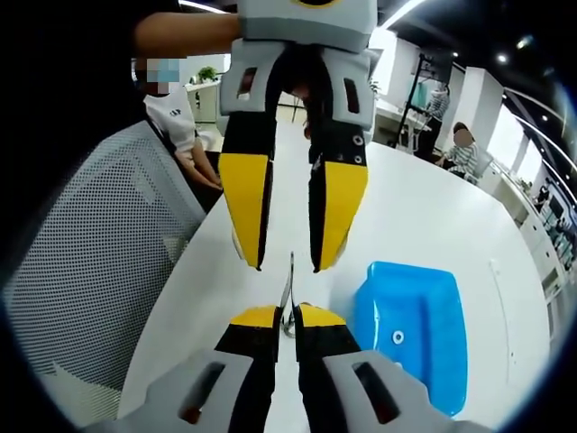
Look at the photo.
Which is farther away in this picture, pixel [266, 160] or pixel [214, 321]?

pixel [214, 321]

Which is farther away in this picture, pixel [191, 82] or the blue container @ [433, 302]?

pixel [191, 82]

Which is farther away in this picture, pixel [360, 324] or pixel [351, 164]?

pixel [360, 324]

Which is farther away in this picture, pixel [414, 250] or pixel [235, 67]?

pixel [414, 250]

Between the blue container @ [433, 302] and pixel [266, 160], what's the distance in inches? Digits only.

9.6

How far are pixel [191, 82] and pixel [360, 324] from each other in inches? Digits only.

158.1

